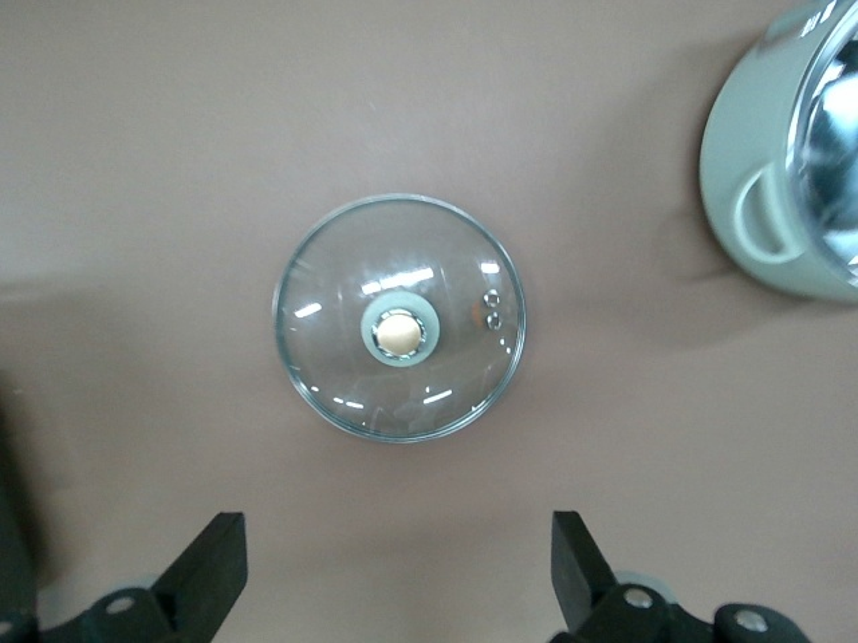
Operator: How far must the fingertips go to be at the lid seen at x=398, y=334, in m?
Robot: 0.299
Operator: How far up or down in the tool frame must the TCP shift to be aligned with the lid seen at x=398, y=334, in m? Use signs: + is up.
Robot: 0.030
